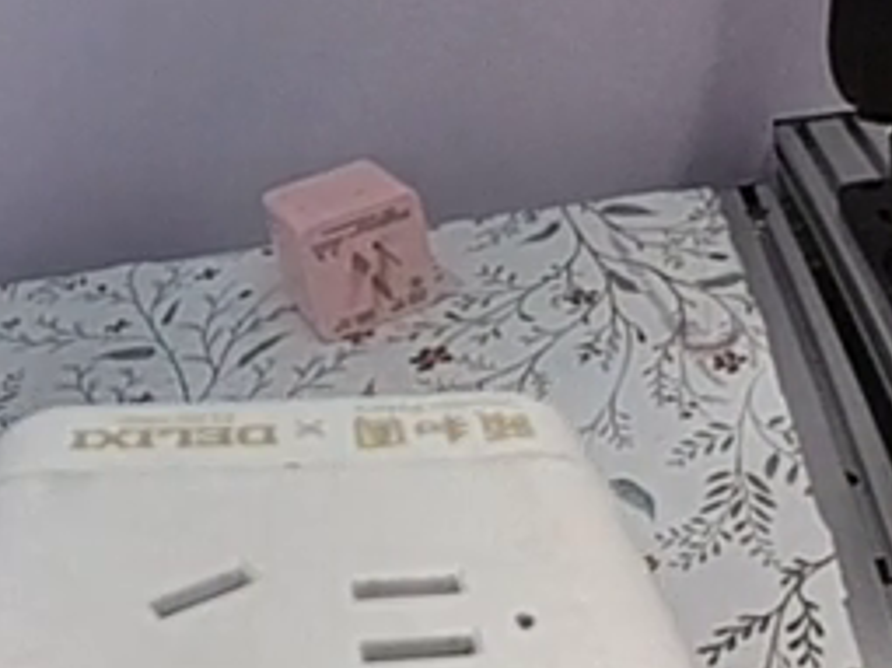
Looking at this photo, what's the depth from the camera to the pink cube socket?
The pink cube socket sits about 532 millimeters away.
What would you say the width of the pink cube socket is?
I'd say 68 millimeters.
